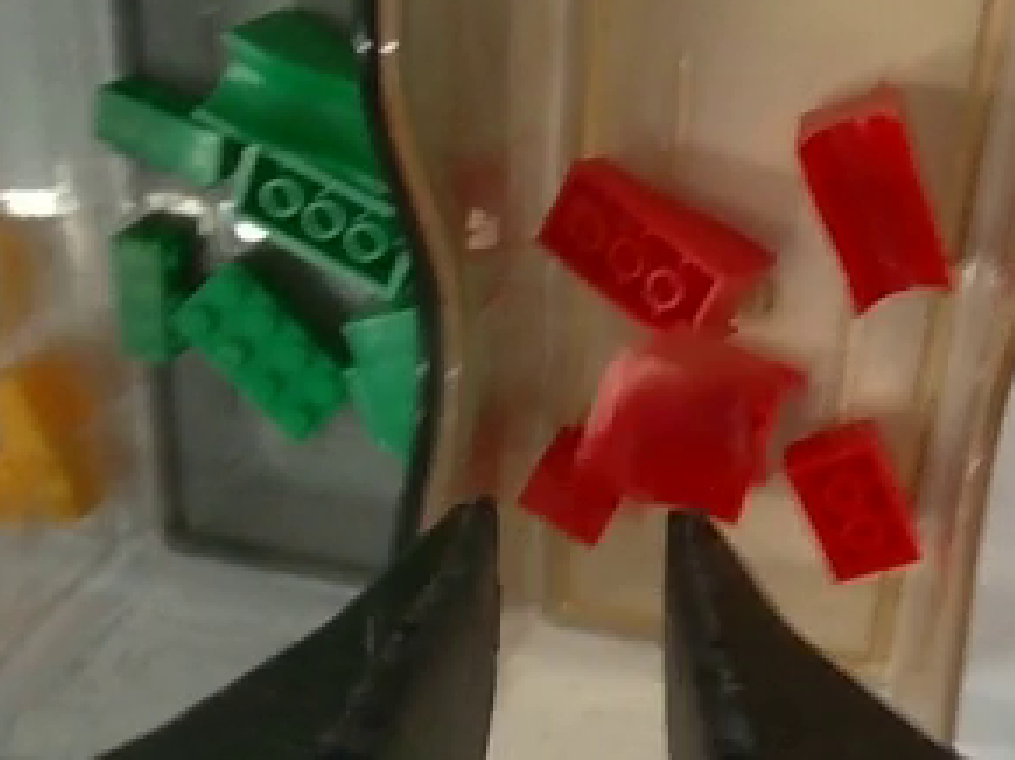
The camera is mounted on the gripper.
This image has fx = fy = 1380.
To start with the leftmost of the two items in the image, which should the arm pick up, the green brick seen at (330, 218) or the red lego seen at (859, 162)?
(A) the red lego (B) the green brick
B
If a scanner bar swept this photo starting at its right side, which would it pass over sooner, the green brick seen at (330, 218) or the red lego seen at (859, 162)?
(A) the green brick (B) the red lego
B
